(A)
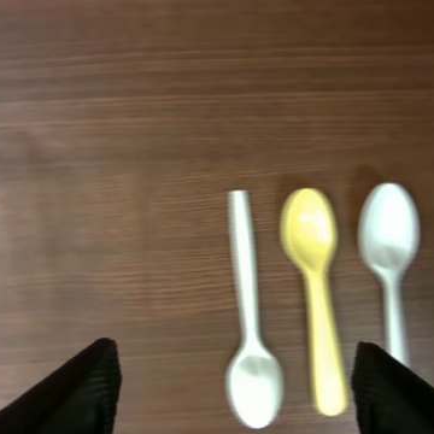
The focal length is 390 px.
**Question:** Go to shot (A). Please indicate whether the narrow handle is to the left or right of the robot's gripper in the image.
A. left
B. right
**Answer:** B. right

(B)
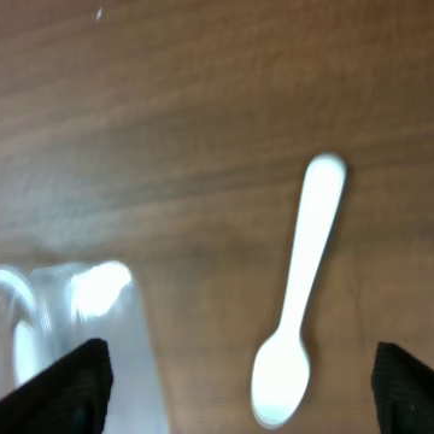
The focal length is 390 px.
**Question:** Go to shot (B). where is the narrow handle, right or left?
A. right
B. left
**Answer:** A. right

